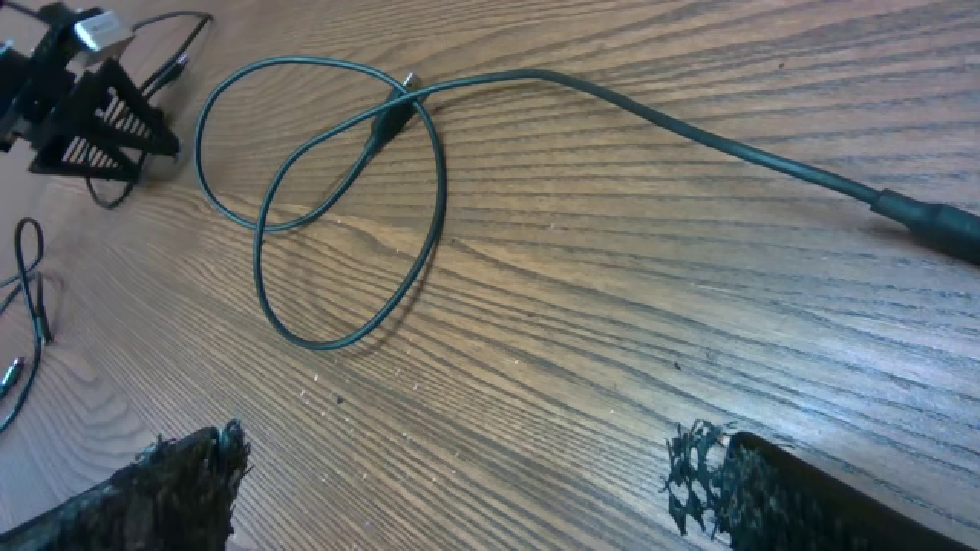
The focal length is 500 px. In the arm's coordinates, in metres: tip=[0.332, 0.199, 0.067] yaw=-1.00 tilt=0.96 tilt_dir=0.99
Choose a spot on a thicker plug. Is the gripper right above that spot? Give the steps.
Thicker plug: pixel (927, 218)
Spot straight below the gripper: (610, 471)
Gap right in the image ≈ 0.094 m
Gap up in the image ≈ 0.059 m
Image right, in the arm's axes = (cos(yaw), sin(yaw)) = (cos(-1.00), sin(-1.00)) = (0.540, -0.841)
Image up, in the arm's axes = (-sin(yaw), cos(yaw)) = (0.841, 0.540)
Move = gap right × image right + gap up × image up = 0.094 × (0.540, -0.841) + 0.059 × (0.841, 0.540) = (0.100, -0.047) m
New position = tip + move = (0.332, 0.199) + (0.100, -0.047) = (0.432, 0.152) m
Distance to move = √(0.100² + (-0.047)²) = 0.110 m
Lined up (within 0.02 m)? 0.110 ≥ 0.02, so no
